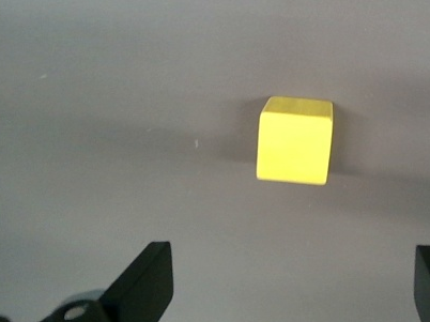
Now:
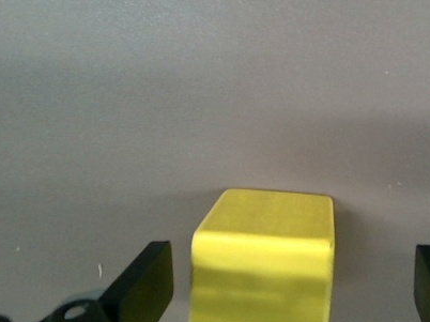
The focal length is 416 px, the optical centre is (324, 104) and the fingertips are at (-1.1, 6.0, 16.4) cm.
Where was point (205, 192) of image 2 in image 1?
[257, 98]
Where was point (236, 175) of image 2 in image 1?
[276, 89]
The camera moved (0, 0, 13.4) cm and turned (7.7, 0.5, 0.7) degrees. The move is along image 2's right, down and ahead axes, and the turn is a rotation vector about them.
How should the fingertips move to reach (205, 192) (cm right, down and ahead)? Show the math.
Same point in image 1: (257, 98)
Lens distortion: small
Without the rotation = (257, 98) rotated by (-7.7, -0.5, -0.7) degrees = (253, 155)
Parallax in x = 253 - 205 = 48 px
Pixels from centre = 253 - 324 = -71 px
Depth = (focal length * move right - pixels from centre * move ahead) / parallax = (416 * 0 - (-71) * 13.4) / 48 = (0 - (-951.4)) / 48 = 951.4 / 48 = 19.8 cm
Right of the camera = (x - centre x) * depth / focal length = (205 - 324) * 19.8 / 416 = -5.7 cm
Down from the camera = (y - centre y) * depth / focal length = (192 - 104) * 19.8 / 416 = 4.2 cm
Offset = (right, down, depth) - fingertips = (-5.7, 4.2, 19.8) - (-1.1, 6.0, 16.4) = (-4.6, -1.8, 3.4) cm
Would closing now pinch that exact spot? no
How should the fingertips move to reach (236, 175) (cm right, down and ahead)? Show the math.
Same point in image 1: (276, 89)
Lens distortion: small
Without the rotation = (276, 89) rotated by (-7.7, -0.5, -0.7) degrees = (272, 146)
Parallax in x = 272 - 236 = 36 px
Pixels from centre = 272 - 324 = -52 px
Depth = (focal length * move right - pixels from centre * move ahead) / parallax = (416 * 0 - (-52) * 13.4) / 36 = (0 - (-696.8)) / 36 = 696.8 / 36 = 19.4 cm
Right of the camera = (x - centre x) * depth / focal length = (236 - 324) * 19.4 / 416 = -4.1 cm
Down from the camera = (y - centre y) * depth / focal length = (175 - 104) * 19.4 / 416 = 3.3 cm
Offset = (right, down, depth) - fingertips = (-4.1, 3.3, 19.4) - (-1.1, 6.0, 16.4) = (-3.0, -2.7, 3.0) cm
Would closing now pinch that exact spot? no
